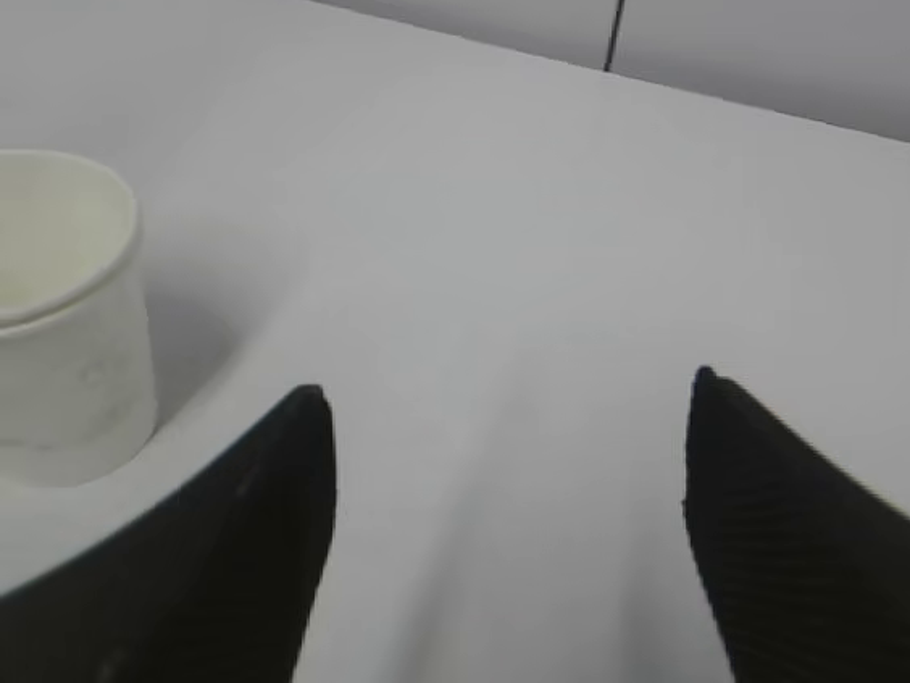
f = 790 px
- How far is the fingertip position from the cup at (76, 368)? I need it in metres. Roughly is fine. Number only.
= 0.17
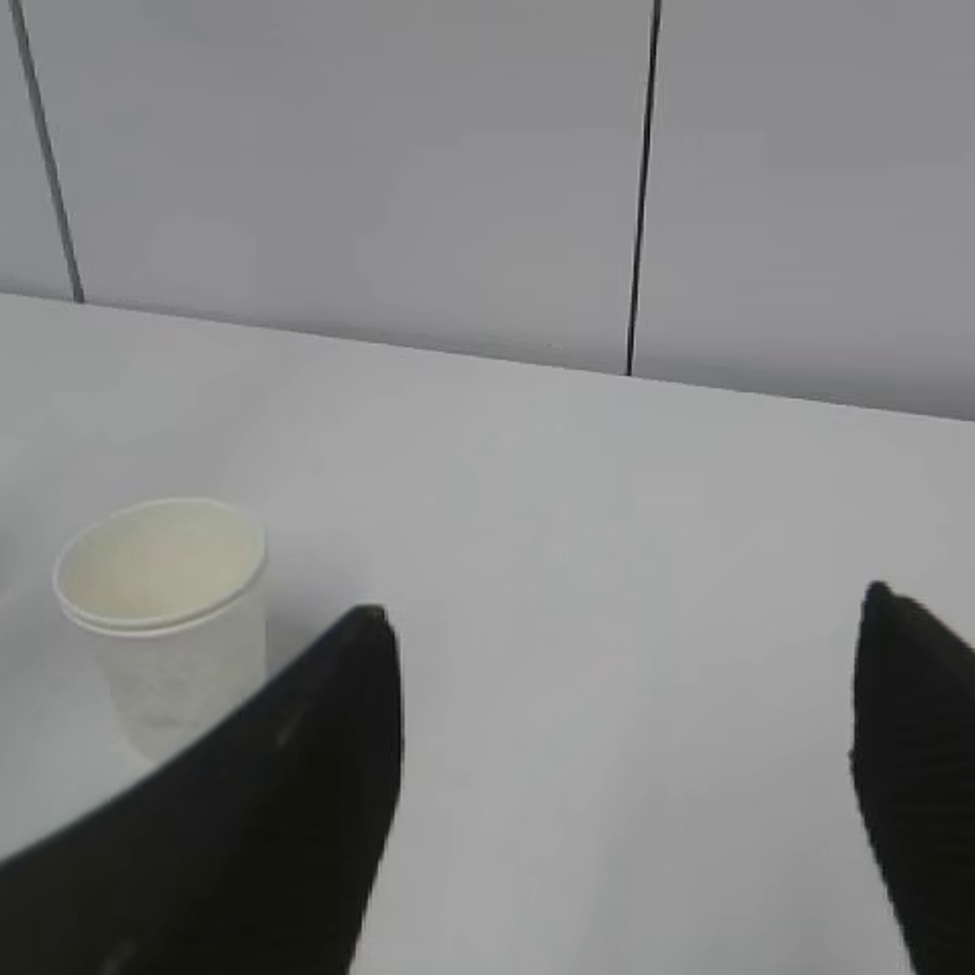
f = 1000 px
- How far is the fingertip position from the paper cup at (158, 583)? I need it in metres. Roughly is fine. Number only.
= 0.33
